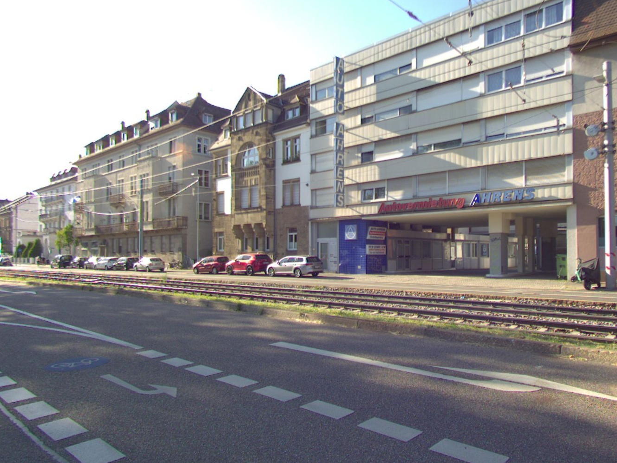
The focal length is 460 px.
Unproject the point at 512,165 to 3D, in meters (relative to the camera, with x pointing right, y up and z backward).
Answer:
(11.60, 3.66, -25.68)

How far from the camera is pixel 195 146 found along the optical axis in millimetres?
53635

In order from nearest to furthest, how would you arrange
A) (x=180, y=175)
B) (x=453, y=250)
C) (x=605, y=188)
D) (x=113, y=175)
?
(x=605, y=188), (x=453, y=250), (x=180, y=175), (x=113, y=175)

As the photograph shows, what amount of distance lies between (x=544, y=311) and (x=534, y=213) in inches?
666

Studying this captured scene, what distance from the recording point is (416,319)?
10.1 m

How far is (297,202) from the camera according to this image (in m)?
38.8

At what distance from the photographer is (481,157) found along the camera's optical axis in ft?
87.9

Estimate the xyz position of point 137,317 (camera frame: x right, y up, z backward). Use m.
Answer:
(-3.69, -1.82, -10.30)

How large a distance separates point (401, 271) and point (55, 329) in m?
29.8

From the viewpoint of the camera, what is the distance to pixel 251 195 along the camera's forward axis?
41.8 m

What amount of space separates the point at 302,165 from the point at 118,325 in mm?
29799

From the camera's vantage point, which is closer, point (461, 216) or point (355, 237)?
point (461, 216)

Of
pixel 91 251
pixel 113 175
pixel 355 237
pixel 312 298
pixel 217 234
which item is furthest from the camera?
pixel 91 251

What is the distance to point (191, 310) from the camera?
11370mm

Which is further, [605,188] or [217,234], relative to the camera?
[217,234]

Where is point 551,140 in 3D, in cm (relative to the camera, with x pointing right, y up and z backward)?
(1297, 472, -2393)

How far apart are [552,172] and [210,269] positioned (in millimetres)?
26933

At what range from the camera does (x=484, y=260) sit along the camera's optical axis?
46339mm

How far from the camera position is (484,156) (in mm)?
26683

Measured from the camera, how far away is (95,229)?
67028 millimetres

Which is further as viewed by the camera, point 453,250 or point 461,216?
point 453,250

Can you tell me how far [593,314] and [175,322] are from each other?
405 inches

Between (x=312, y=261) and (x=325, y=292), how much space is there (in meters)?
12.4
